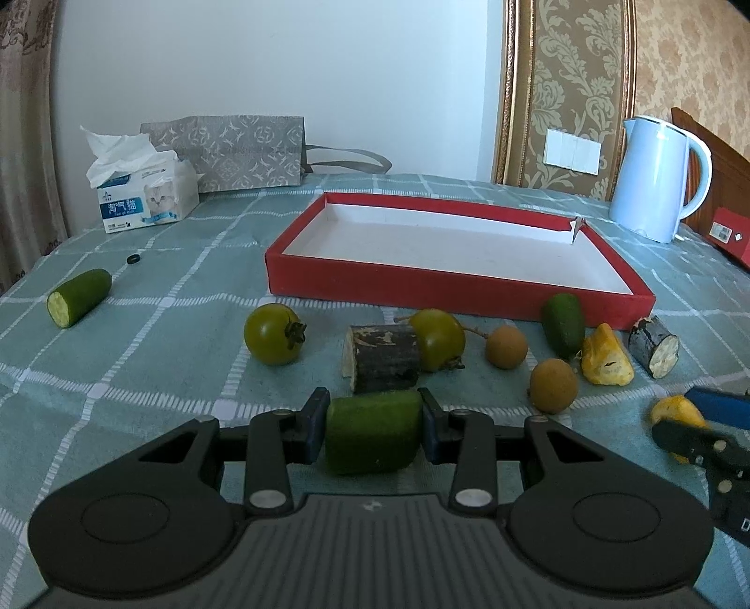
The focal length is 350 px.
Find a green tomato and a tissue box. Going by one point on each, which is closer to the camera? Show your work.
Green tomato: at (274, 332), depth: about 18.2 cm
Tissue box: at (160, 193), depth: about 37.7 cm
Compare the depths: 18.2 < 37.7
Closer to the camera: green tomato
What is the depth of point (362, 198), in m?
0.39
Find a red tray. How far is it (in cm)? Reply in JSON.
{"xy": [410, 252], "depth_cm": 33.0}
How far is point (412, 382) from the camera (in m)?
0.17
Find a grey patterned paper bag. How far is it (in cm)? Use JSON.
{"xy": [238, 153], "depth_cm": 48.8}
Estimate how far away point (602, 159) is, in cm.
70.5
